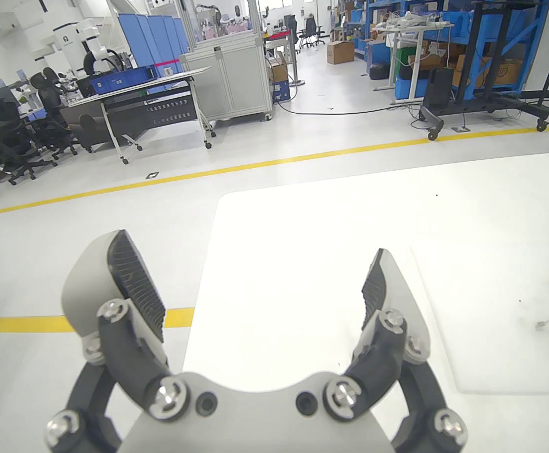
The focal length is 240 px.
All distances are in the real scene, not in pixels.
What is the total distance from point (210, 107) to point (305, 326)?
10.912 ft

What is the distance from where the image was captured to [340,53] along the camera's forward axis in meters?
5.170

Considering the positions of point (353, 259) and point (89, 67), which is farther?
point (89, 67)

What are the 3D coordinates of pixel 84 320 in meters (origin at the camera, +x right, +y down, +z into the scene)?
(-0.072, 0.035, 0.082)

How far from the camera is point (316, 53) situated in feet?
18.471

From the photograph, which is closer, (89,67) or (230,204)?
(230,204)

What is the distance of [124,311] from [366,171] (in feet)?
6.638

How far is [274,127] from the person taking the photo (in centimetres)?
288.0

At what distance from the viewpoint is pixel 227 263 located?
0.379 metres

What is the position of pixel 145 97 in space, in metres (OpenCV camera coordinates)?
(-1.412, -1.417, 2.538)

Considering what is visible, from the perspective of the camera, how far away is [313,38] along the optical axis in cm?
563.7

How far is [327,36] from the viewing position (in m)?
5.583

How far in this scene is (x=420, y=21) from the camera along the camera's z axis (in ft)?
10.074

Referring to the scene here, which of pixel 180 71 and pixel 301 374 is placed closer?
pixel 301 374

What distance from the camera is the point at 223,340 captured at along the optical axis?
0.943 feet

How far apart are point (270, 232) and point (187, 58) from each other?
124.57 inches

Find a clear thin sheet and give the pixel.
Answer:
(480, 382)

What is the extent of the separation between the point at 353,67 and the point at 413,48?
1.648m
